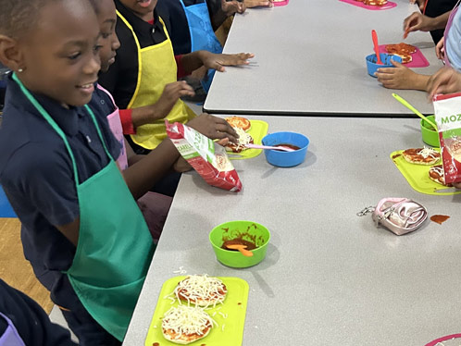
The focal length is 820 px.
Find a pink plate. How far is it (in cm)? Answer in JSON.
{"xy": [415, 58], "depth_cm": 272.3}
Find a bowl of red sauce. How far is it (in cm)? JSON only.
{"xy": [242, 238], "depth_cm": 178.4}
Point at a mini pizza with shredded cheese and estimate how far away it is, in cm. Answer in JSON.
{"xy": [201, 290], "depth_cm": 163.5}
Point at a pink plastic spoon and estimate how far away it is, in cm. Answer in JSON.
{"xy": [270, 147], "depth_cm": 203.3}
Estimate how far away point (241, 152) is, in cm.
210.4
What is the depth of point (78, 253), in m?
1.765
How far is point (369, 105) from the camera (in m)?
2.366
